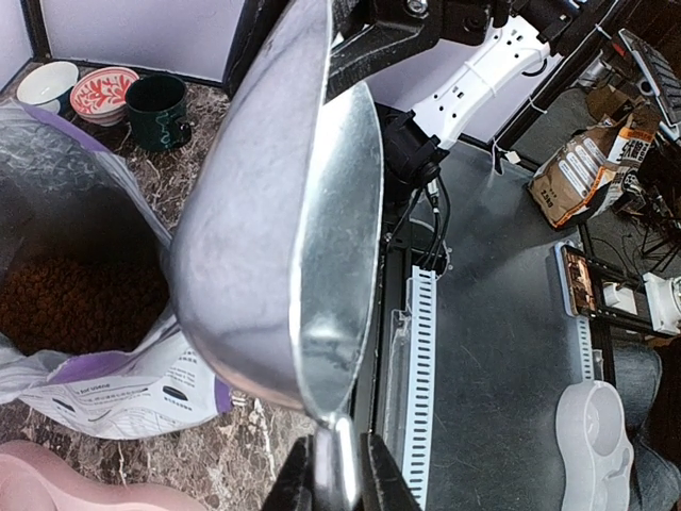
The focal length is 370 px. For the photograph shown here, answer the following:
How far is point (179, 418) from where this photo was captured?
0.210 m

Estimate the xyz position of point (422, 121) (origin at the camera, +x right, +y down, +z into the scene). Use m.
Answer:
(0.114, -0.167, 0.424)

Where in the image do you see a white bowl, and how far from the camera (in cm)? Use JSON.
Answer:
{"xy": [48, 84], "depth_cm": 40.8}

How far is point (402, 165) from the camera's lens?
45.9 centimetres

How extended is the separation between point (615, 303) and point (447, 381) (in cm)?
50.4

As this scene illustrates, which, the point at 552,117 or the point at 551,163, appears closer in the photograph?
the point at 551,163

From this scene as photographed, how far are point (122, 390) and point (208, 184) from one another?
16.5cm

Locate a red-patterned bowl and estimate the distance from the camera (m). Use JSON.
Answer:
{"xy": [102, 89], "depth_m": 0.471}

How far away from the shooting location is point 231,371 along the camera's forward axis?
0.064 meters

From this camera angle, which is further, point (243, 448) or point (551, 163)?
point (551, 163)

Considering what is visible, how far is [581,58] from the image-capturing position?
0.457 m

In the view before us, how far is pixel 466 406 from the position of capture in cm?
44.9

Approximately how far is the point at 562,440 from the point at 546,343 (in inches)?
6.63

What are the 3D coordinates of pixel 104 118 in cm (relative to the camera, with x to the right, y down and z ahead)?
(-34.0, -20.7, 44.9)

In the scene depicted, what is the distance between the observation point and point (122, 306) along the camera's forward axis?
281 mm

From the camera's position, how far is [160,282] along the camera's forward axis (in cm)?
31.0

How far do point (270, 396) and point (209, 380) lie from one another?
13.9cm

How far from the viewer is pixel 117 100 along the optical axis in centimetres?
48.5

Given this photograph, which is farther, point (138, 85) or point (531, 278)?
point (531, 278)
